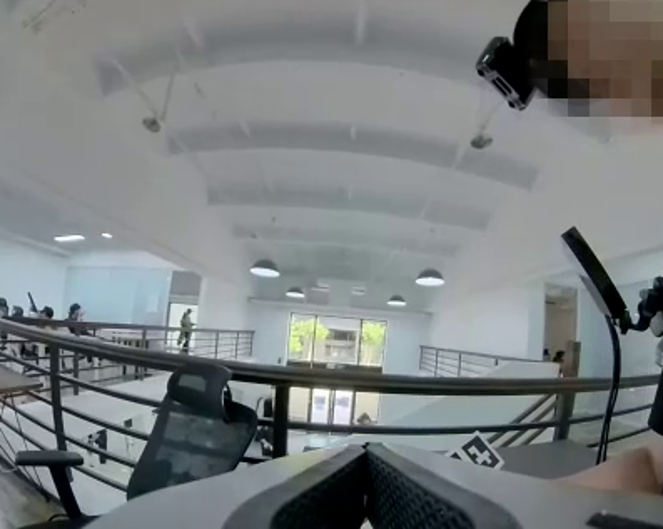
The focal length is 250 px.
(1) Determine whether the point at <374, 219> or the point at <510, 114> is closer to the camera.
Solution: the point at <510, 114>
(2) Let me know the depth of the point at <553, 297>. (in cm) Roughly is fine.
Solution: approx. 390 centimeters
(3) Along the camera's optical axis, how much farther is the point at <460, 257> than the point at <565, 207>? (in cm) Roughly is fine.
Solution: approx. 300 centimeters
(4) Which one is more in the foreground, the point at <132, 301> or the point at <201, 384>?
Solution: the point at <201, 384>
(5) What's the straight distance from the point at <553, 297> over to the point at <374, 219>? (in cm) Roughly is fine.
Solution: approx. 403 centimeters
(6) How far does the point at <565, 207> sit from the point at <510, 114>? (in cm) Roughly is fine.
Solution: approx. 143 centimeters
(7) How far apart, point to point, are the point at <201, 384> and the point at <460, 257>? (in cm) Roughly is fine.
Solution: approx. 597 centimeters
